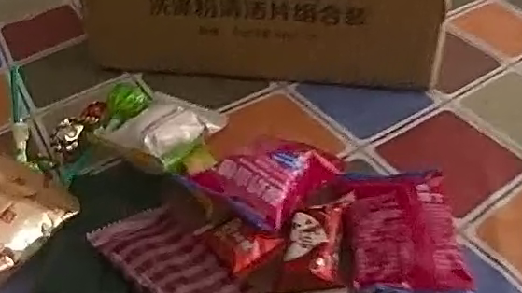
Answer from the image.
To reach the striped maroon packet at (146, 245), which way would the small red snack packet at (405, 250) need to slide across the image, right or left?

left

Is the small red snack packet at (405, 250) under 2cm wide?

no

